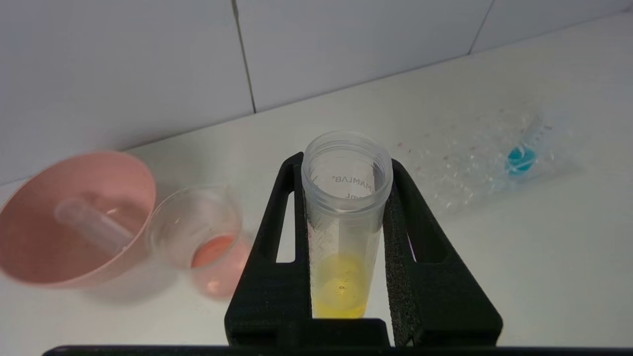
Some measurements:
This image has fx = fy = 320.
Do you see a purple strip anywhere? no
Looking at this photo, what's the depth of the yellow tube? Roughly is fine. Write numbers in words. eleven centimetres
